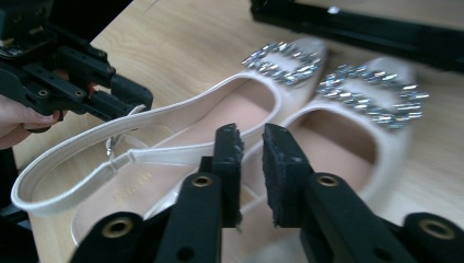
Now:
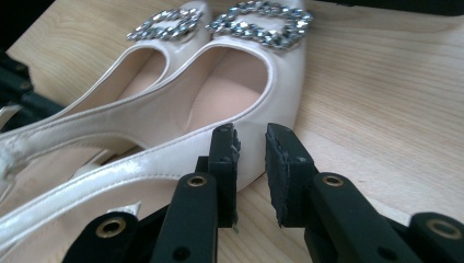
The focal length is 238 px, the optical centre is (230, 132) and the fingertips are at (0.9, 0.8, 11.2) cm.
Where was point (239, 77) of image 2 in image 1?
[338, 136]
